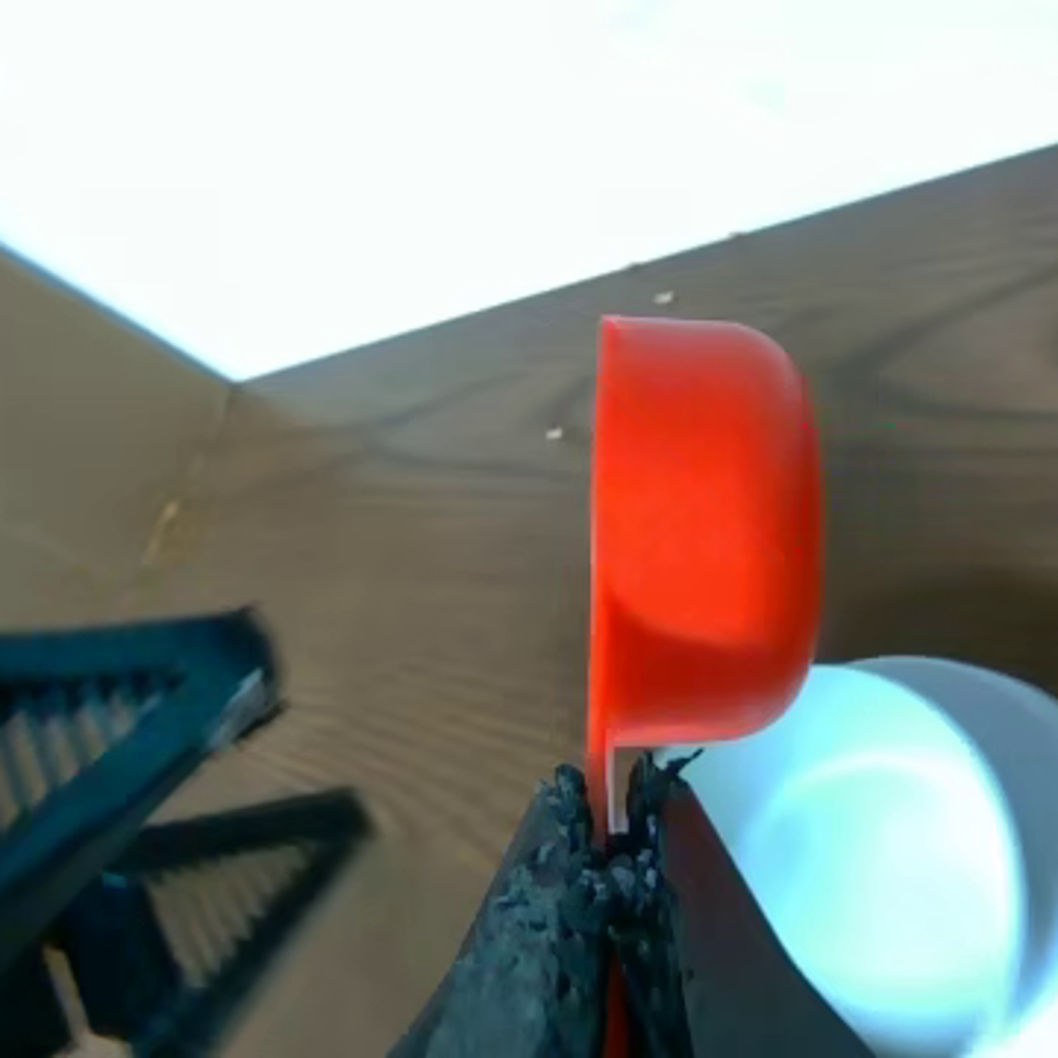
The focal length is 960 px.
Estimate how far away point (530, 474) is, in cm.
55.2
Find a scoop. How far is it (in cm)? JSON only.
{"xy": [703, 459], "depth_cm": 8.7}
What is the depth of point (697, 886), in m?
0.072
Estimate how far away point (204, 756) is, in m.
0.154
